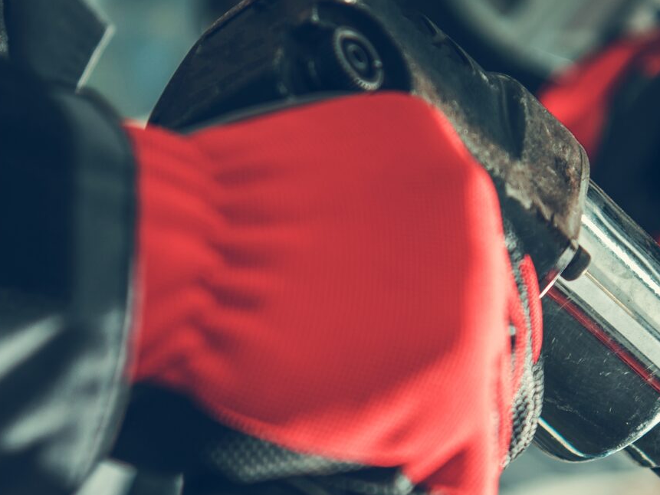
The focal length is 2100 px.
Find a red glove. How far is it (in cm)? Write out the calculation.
Position in the image: (343, 299)
Endpoints: (158, 129), (504, 463)
Size in the image = √((504 − 158)² + (463 − 129)²) = 481 px
Actual size ≈ 11.7 cm
Distance from the camera = focal length × actual size / size in the image = 2100 × 11.7 / 481 = 51.1 cm
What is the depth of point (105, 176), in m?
0.483
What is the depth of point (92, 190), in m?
0.481
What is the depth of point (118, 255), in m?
0.481
